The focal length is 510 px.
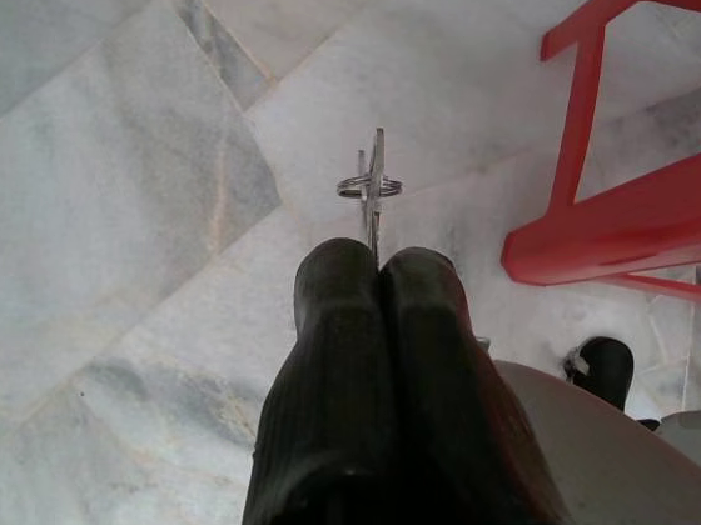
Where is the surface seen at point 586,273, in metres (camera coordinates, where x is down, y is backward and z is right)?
(0.010, -0.493, 0.228)

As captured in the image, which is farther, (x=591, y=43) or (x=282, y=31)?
(x=282, y=31)

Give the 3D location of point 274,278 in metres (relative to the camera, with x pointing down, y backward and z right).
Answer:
(0.019, -0.630, -0.095)

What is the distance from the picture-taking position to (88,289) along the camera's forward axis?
63.2cm

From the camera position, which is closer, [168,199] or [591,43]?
[591,43]

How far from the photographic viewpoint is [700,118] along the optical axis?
63.9cm

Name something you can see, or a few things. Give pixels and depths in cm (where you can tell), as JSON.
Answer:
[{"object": "marble floor", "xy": [98, 206], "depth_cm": 63.7}, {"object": "keys", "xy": [369, 188]}]

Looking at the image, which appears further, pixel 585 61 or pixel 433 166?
pixel 433 166

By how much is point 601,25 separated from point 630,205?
0.240 m

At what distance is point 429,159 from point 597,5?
0.786 ft

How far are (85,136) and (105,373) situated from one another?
0.305 metres

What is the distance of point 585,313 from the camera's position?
2.064ft

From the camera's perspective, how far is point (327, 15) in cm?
64.7

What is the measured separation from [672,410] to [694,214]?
396 mm

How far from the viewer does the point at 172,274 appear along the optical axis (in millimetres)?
631

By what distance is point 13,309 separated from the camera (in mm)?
632

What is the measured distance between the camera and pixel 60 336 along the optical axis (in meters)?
0.630

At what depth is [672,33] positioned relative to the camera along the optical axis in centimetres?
64.0
